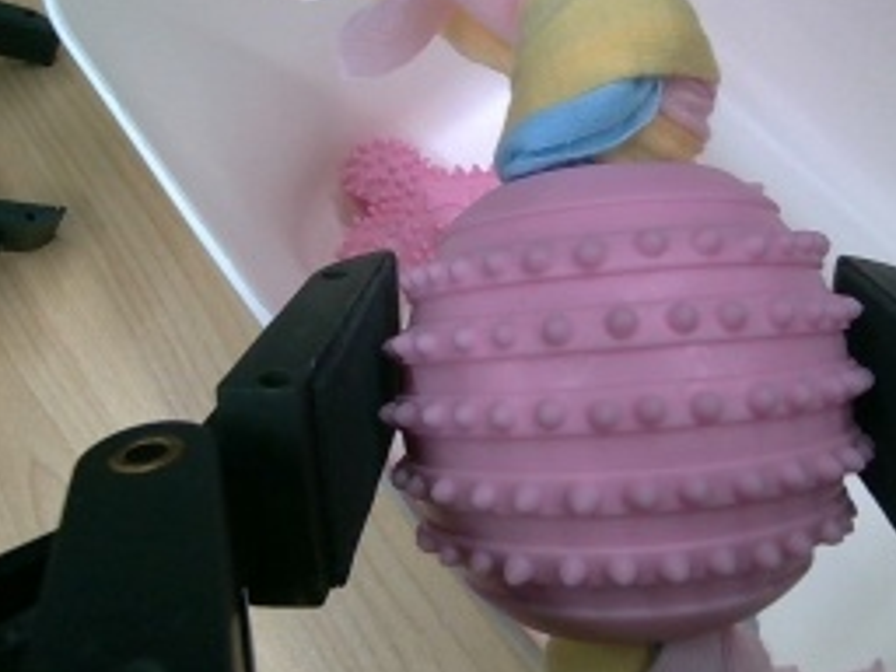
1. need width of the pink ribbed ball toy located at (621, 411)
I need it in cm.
4.8 centimetres
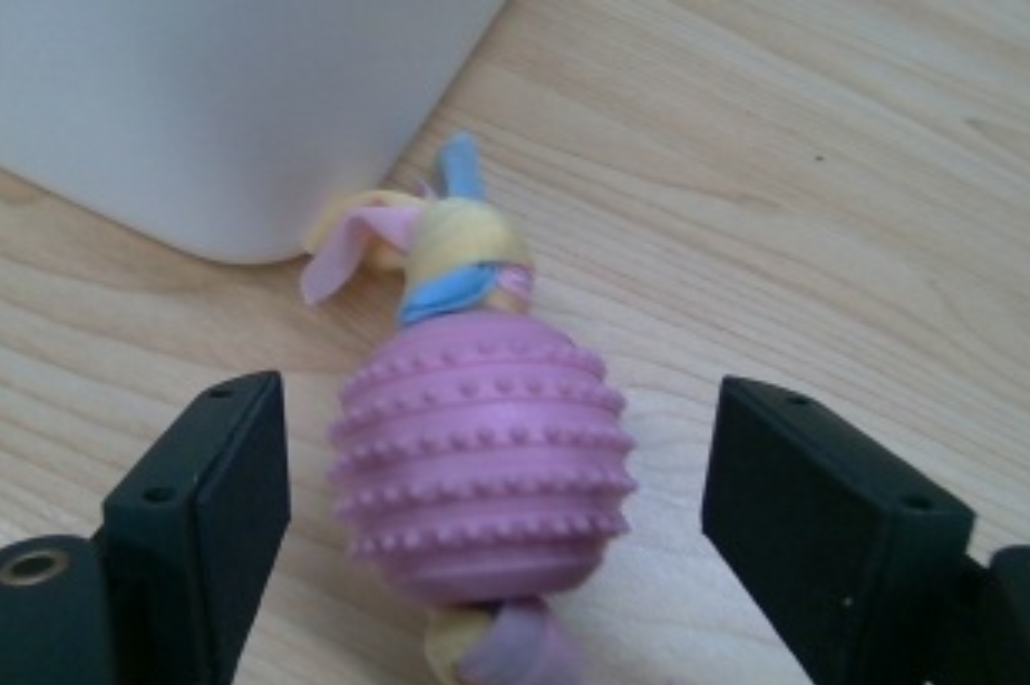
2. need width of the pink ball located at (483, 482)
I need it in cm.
5.0 centimetres
